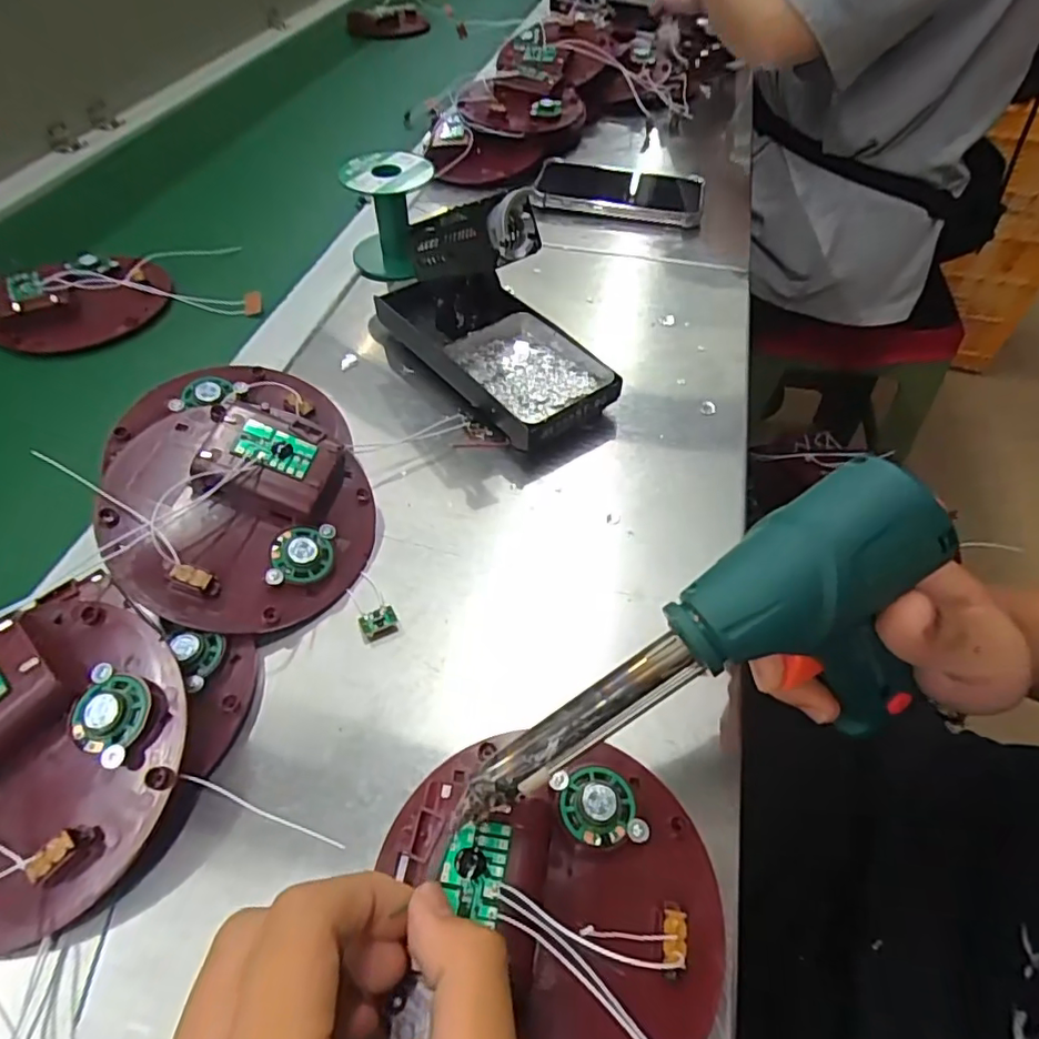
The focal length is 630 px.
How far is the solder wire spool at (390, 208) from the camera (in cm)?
48.7
